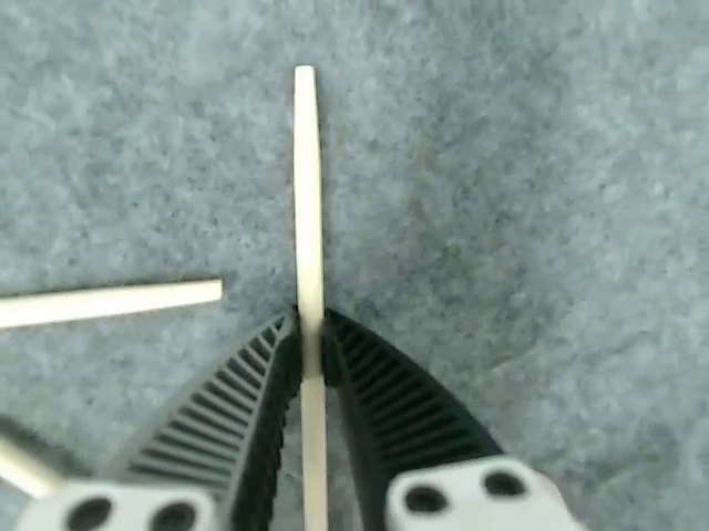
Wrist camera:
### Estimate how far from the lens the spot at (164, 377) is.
~12.4 centimetres

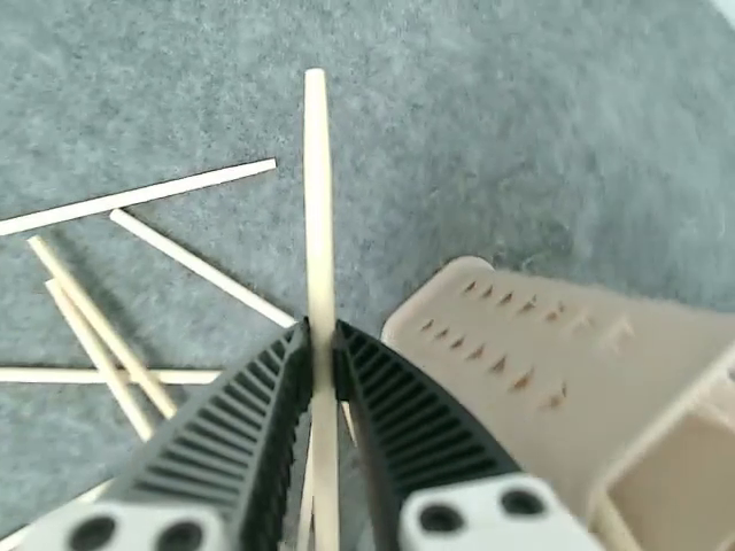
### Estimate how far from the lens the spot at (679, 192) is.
~27.7 centimetres

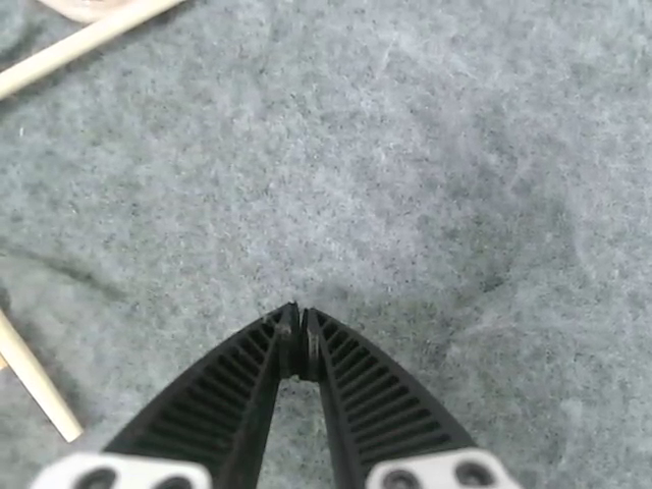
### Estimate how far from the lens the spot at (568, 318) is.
~16.0 centimetres

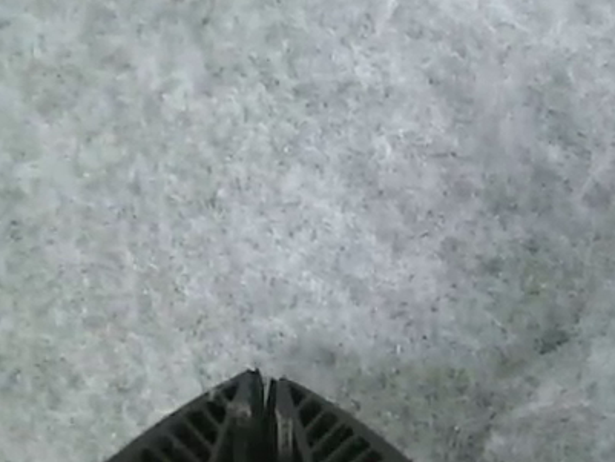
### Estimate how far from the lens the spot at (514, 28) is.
~17.7 centimetres

